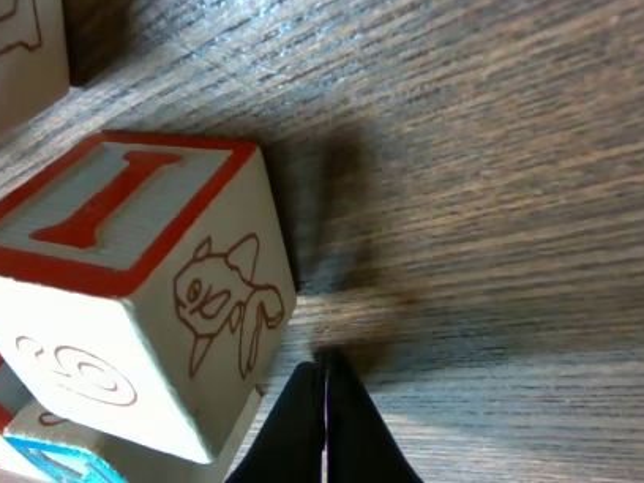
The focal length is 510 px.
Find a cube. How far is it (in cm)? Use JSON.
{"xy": [116, 275], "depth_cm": 5.1}
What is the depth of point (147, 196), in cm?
6.1
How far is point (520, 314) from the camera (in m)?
0.07
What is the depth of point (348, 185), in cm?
6.9
